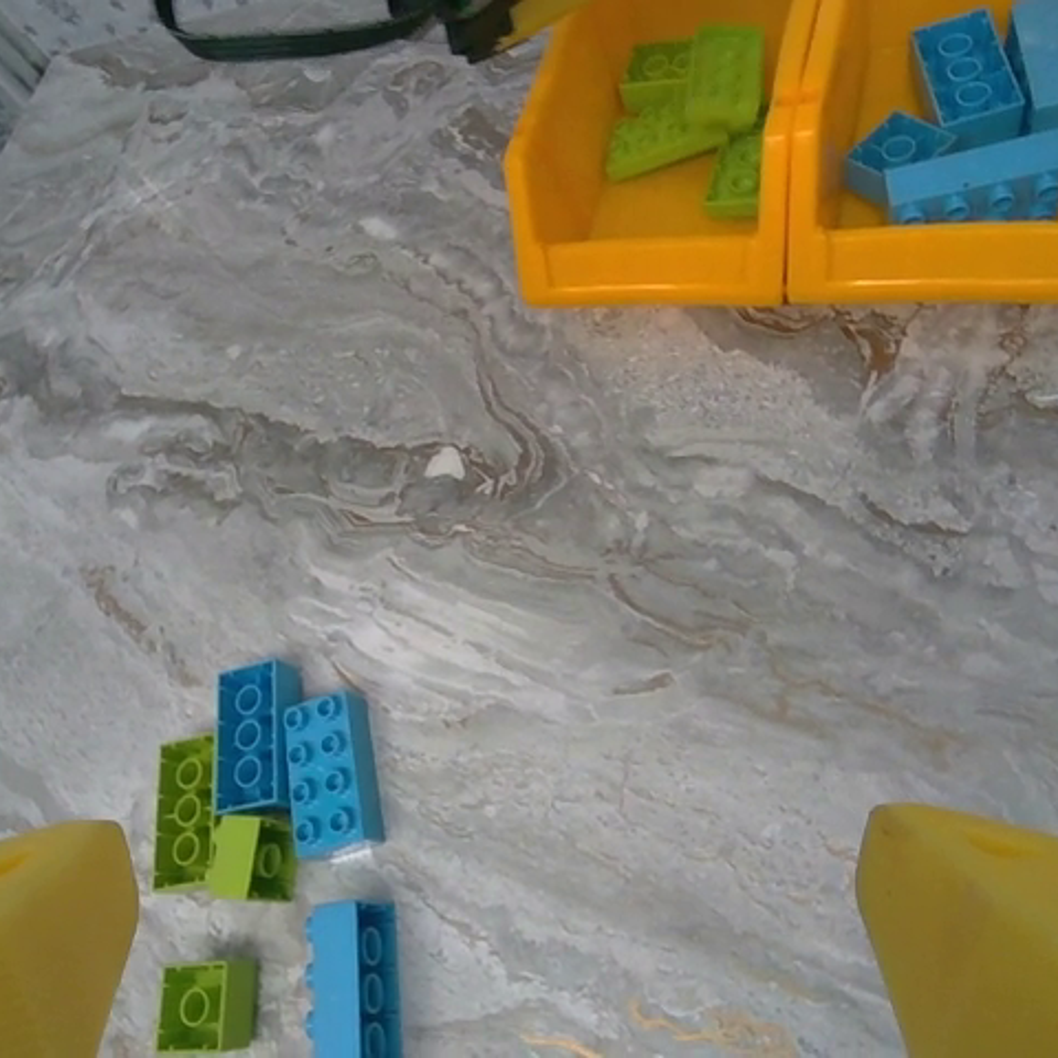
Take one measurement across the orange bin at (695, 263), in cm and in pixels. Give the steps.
Actual size ≈ 12.0 cm
Edges: (508, 153), (790, 153)
Apparent size = 790 - 508 = 282 px
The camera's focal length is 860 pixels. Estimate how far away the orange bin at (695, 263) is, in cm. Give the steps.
Depth = focal length × actual size / apparent size = 860 × 12.0 / 282 = 36.6 cm
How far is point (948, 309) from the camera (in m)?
0.354
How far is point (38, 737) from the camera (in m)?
0.453
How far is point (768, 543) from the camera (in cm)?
34.4
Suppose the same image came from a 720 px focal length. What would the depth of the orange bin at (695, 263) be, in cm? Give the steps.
Depth = focal length × actual size / apparent size = 720 × 12.0 / 282 = 30.6 cm
